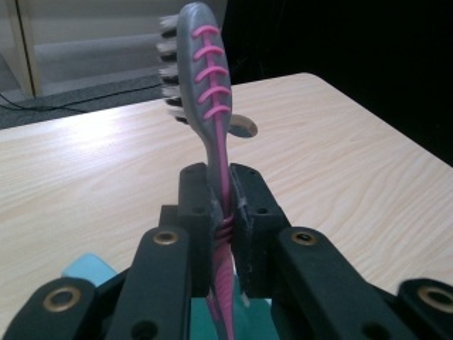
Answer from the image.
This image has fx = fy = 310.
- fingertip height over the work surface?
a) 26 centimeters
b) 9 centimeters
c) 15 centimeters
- c
